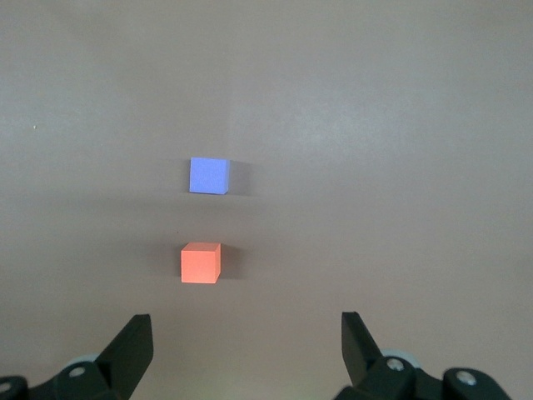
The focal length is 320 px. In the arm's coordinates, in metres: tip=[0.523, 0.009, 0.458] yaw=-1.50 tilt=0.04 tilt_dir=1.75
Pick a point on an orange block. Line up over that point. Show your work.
Orange block: pixel (201, 263)
Spot straight below the gripper: (270, 203)
Gap right in the image ≈ -0.123 m
Gap up in the image ≈ -0.101 m
Image right, in the arm's axes = (cos(yaw), sin(yaw)) = (cos(-1.50), sin(-1.50)) = (0.071, -0.997)
Image up, in the arm's axes = (-sin(yaw), cos(yaw)) = (0.997, 0.071)
Move = gap right * image right + gap up * image up = -0.123 * (0.071, -0.997) + (-0.101) * (0.997, 0.071) = (-0.109, 0.115) m
Target = tip + move = (0.523, 0.009) + (-0.109, 0.115) = (0.414, 0.124) m
Distance to move = sqrt((-0.109)^2 + 0.115^2) = 0.158 m
Lined up before moving (within 0.02 m)? 0.158 >= 0.02, so no
